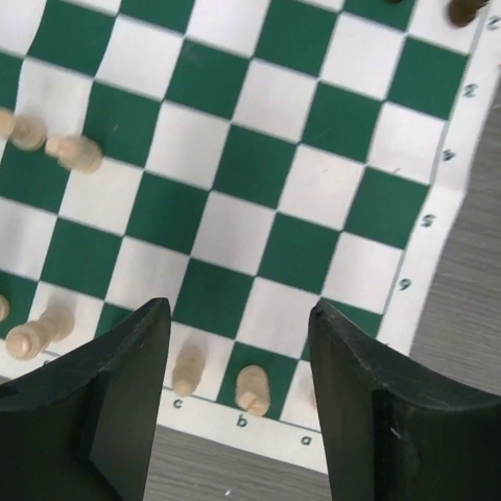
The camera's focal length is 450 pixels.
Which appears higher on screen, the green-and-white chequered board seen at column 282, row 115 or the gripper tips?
The green-and-white chequered board seen at column 282, row 115 is higher in the image.

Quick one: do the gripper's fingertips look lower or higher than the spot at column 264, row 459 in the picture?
In the picture, the gripper's fingertips appear higher than the spot at column 264, row 459.

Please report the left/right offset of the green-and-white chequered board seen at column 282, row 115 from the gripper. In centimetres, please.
The TCP must translate sideways to align with the green-and-white chequered board seen at column 282, row 115, by 2.3 centimetres right.

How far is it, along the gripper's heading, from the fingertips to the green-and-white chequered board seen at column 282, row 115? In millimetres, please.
Ignoring sideways offset, the green-and-white chequered board seen at column 282, row 115 is ahead of the fingertips along the gripper's axis by 128 millimetres.

